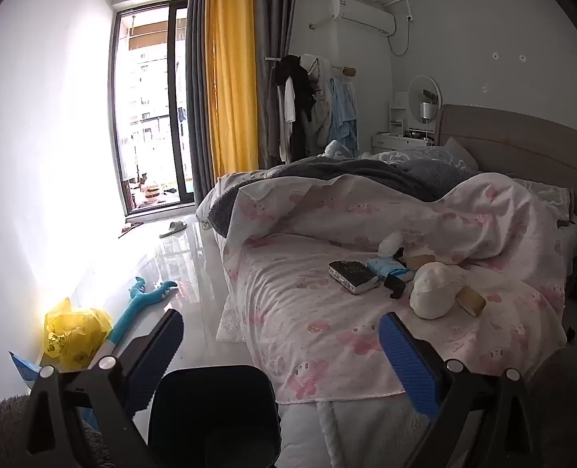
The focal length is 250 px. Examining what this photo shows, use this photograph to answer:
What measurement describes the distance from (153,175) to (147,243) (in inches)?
54.23

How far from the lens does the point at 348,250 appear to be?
498 mm

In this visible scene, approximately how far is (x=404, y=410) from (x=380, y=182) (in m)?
0.510

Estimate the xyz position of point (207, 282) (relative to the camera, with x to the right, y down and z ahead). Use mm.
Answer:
(-402, 238, 1156)

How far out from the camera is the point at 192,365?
0.696 metres

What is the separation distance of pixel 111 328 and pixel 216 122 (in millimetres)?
1716

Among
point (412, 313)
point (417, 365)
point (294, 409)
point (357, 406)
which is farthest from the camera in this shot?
point (412, 313)

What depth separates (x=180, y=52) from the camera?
171.7 centimetres

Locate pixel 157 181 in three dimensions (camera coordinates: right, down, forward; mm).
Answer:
(-1577, -660, 2638)

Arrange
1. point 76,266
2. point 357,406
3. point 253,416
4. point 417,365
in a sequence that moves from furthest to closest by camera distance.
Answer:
1. point 76,266
2. point 253,416
3. point 357,406
4. point 417,365

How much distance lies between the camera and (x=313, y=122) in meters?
2.150

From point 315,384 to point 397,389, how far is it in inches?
3.60

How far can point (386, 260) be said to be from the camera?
15.83 inches

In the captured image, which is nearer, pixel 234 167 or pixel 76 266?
pixel 76 266

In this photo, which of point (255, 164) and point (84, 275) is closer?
point (84, 275)

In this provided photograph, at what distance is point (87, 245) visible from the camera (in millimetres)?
1164

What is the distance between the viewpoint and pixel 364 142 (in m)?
2.501

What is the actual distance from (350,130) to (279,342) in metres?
2.181

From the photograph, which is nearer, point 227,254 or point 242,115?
point 227,254

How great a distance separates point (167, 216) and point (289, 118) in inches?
55.94

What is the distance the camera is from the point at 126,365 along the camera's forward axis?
6.0cm

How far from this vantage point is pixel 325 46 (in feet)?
6.506

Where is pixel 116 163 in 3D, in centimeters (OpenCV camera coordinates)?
(-159.9, -68.2, 181.9)
